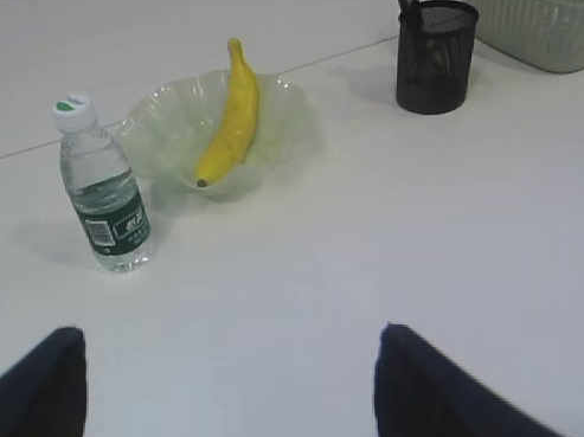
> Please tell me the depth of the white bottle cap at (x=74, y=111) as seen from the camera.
I'd say 449 mm.
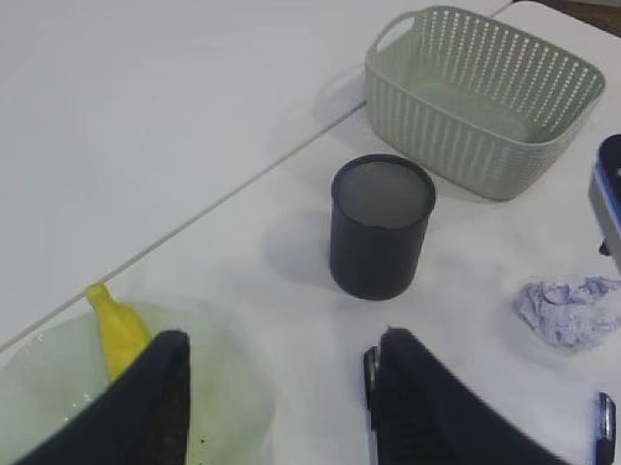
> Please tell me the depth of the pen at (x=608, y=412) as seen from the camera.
I'd say 465 mm.
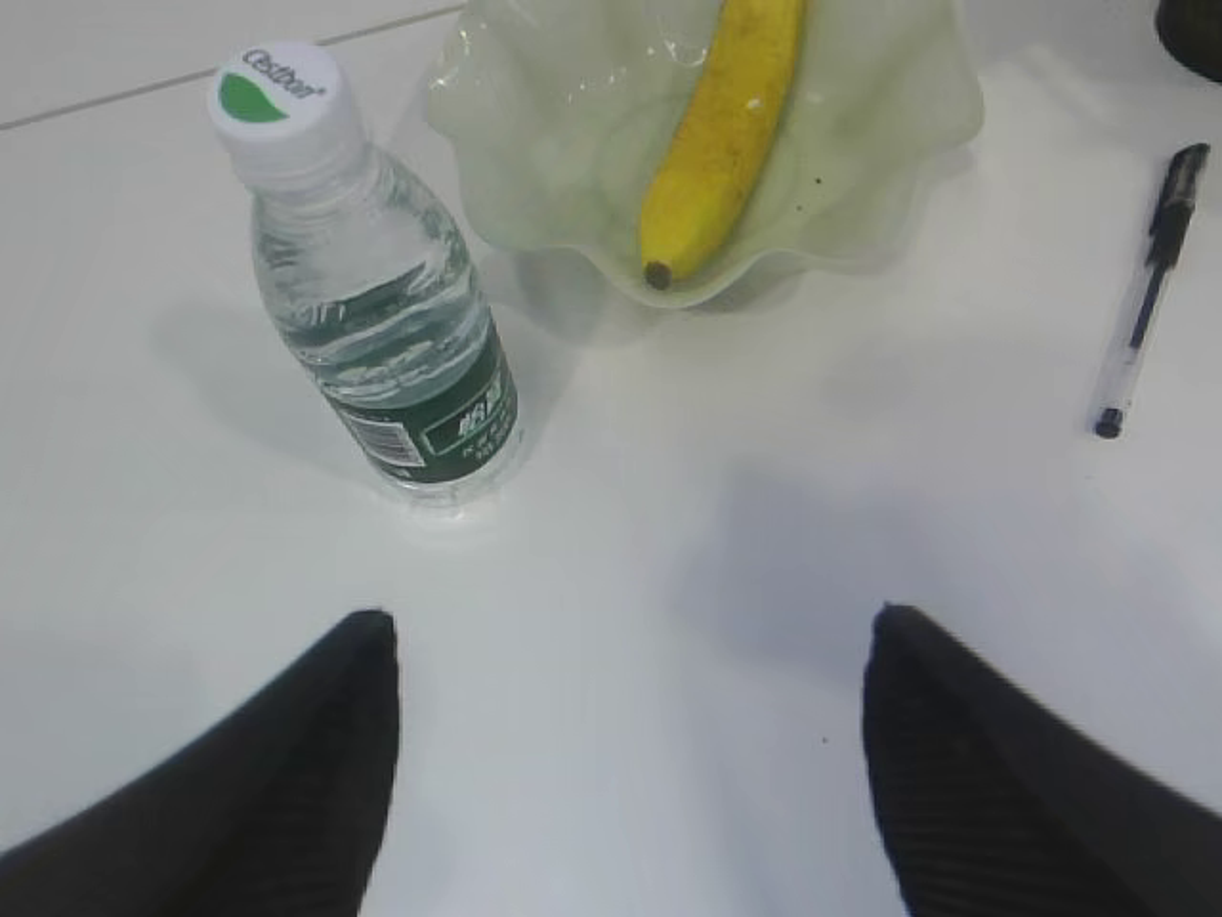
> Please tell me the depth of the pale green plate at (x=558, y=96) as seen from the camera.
I'd say 428 mm.
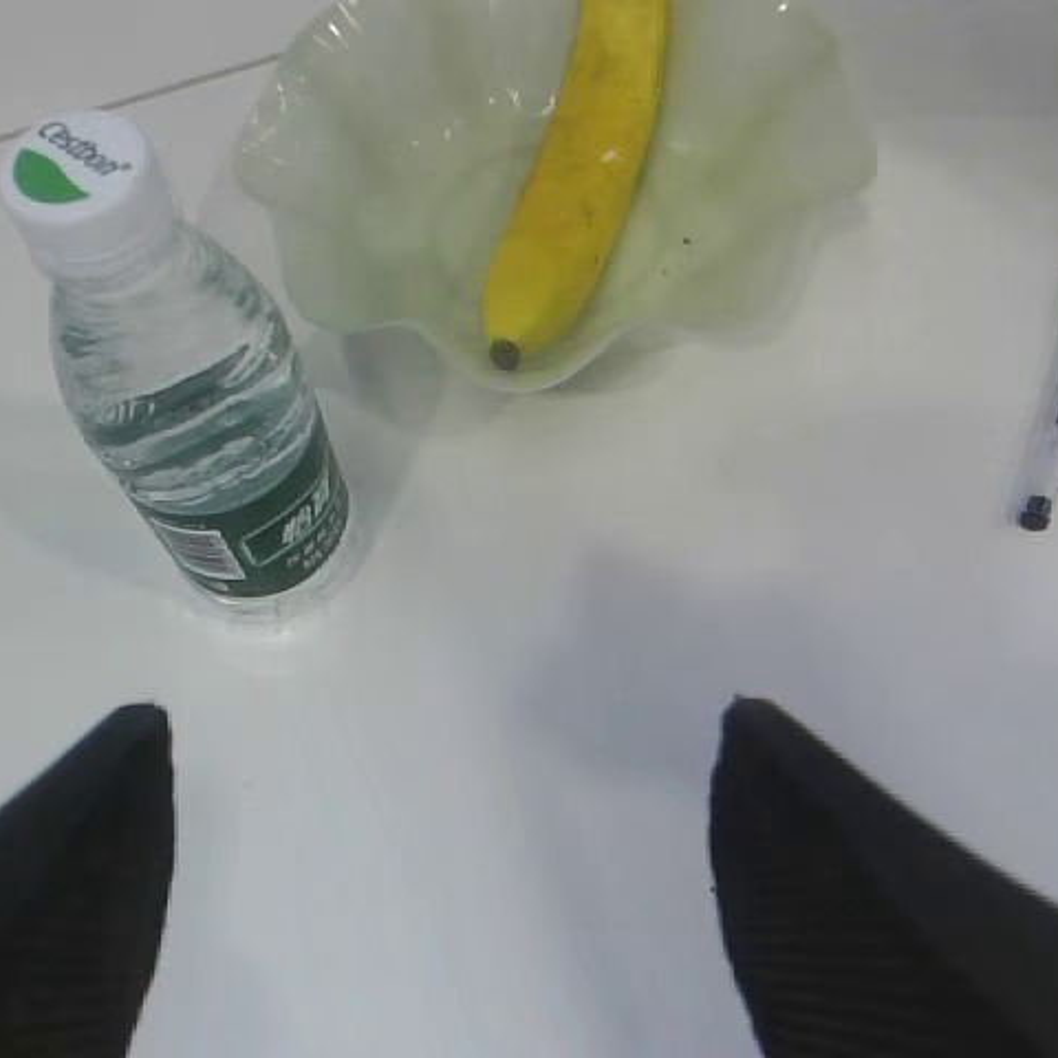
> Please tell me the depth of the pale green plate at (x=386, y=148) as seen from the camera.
I'd say 436 mm.
